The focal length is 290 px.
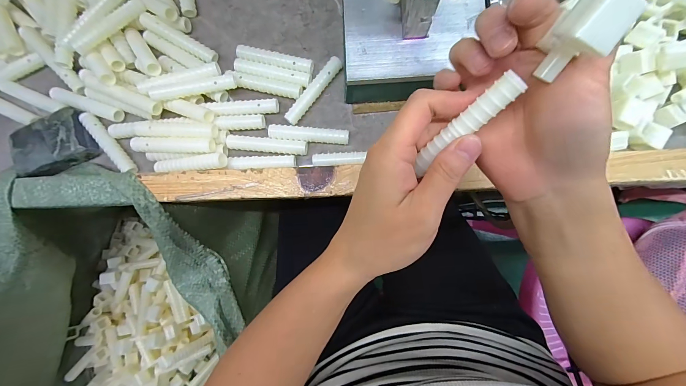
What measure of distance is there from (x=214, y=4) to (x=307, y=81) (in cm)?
14.3

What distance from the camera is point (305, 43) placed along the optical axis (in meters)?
0.306

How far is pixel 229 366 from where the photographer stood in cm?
24.1

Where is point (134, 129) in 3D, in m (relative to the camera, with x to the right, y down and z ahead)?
(-0.201, -0.062, 0.279)

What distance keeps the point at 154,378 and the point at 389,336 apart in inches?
14.84

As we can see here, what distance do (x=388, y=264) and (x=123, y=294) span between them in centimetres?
50.6

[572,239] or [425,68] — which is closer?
[572,239]

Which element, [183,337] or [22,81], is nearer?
[22,81]

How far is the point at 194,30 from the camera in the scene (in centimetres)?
31.4

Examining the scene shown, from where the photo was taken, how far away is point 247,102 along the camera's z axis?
29.2 cm

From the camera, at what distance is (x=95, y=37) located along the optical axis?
0.287 metres

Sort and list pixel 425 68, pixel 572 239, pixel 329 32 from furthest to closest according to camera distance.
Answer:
pixel 329 32 → pixel 425 68 → pixel 572 239

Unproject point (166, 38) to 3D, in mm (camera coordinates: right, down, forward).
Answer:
(-181, -159, 297)

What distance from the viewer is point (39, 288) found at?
359 millimetres

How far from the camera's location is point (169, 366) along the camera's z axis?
17.15 inches

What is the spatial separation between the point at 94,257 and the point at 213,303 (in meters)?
0.435

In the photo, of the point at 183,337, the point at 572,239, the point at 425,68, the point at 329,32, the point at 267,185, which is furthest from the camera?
the point at 183,337

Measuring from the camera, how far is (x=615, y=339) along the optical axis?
207mm

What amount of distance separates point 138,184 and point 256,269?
24.9cm

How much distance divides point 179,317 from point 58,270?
171mm

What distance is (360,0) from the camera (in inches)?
9.99

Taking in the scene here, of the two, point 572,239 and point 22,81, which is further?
point 22,81

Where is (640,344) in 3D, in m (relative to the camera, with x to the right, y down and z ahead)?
(0.207, 0.105, 0.200)
